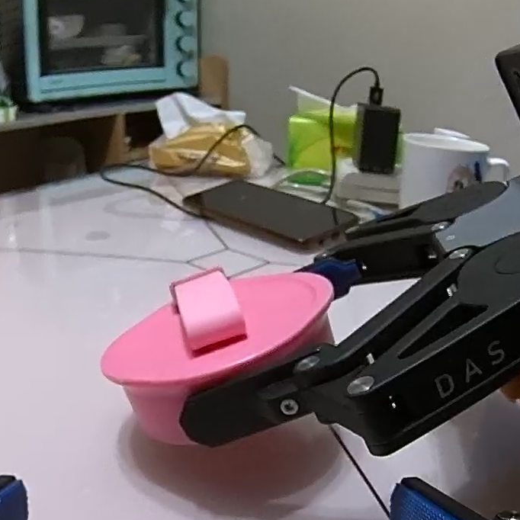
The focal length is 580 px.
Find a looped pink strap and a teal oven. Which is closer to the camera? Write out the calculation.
Looped pink strap: pixel (203, 302), depth ≈ 19.7 cm
Teal oven: pixel (76, 33), depth ≈ 103.8 cm
Compare the depths: 19.7 < 103.8
Answer: looped pink strap
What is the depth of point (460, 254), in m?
0.163
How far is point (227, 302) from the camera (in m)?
0.194
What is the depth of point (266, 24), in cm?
106.4
